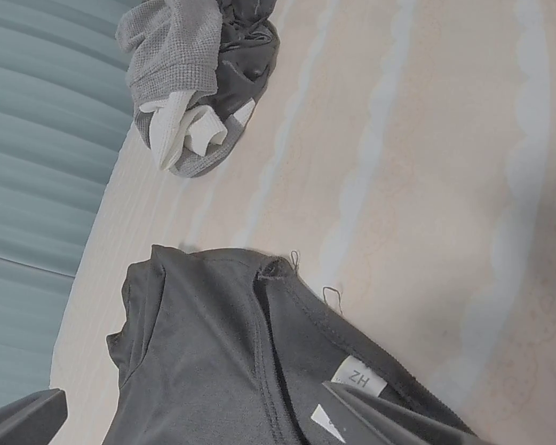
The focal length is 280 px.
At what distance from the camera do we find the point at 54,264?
1194 mm

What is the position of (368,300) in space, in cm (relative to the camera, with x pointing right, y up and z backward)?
(4.2, -3.3, -12.4)

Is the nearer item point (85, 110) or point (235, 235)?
point (235, 235)

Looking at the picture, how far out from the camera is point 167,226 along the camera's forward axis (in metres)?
0.32

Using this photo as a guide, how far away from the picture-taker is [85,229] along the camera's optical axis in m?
1.26

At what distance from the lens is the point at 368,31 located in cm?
17.5

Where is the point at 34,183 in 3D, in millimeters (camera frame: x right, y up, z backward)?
(-1191, 236, -1034)

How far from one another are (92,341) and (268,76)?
1.830ft

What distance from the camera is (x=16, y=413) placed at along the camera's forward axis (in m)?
0.04

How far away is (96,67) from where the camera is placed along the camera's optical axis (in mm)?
1095

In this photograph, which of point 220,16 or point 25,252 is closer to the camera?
point 220,16

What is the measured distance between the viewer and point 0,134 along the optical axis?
2.834 feet

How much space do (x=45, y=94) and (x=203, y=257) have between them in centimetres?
143.2

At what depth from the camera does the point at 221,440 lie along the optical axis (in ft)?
0.43

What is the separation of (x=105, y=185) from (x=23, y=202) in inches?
18.10

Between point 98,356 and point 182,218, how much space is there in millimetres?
319

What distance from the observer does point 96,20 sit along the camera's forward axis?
103.3cm

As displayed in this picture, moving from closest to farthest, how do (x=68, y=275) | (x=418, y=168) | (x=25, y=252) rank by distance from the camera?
(x=418, y=168)
(x=25, y=252)
(x=68, y=275)

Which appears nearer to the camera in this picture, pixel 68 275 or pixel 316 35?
pixel 316 35

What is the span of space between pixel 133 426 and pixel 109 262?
40.9 centimetres

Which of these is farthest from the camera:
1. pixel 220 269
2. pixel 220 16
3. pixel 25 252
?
pixel 25 252

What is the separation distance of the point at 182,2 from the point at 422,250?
0.28 m

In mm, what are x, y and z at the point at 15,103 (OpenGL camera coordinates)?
(-1184, 629, -880)
